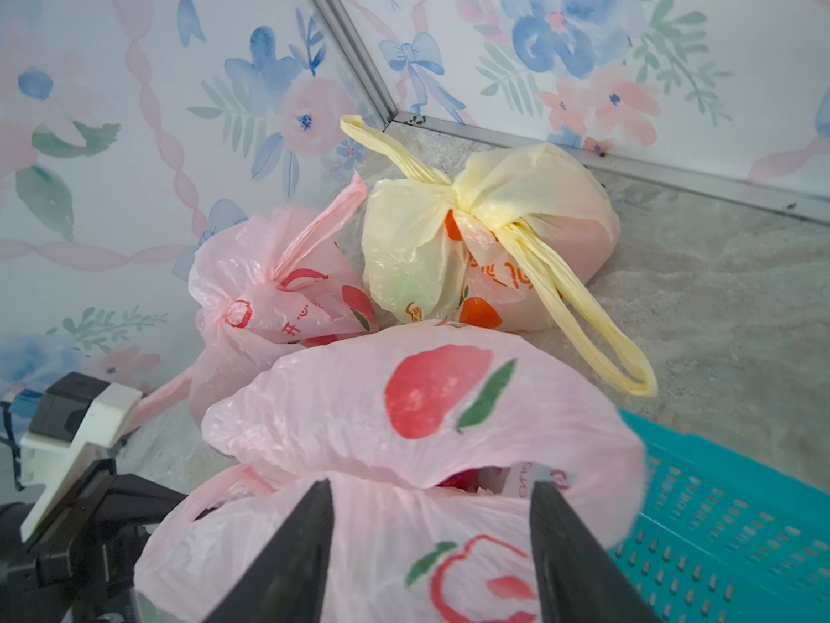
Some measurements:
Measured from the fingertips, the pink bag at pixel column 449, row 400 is 0.052 m away.
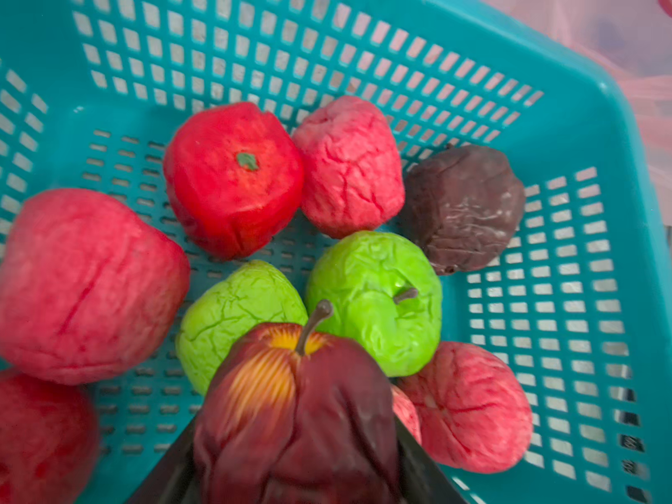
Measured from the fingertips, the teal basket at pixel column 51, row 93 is 0.191 m away.
